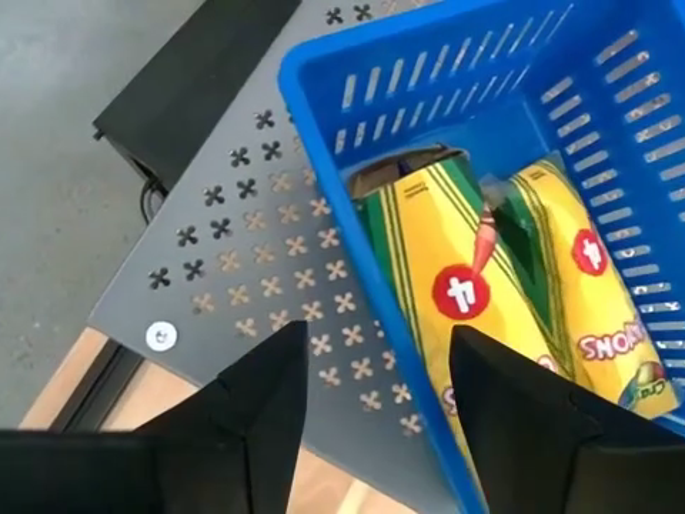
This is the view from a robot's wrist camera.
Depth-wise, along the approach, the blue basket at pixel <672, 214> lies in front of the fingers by 11.4 cm.
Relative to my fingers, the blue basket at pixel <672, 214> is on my right.
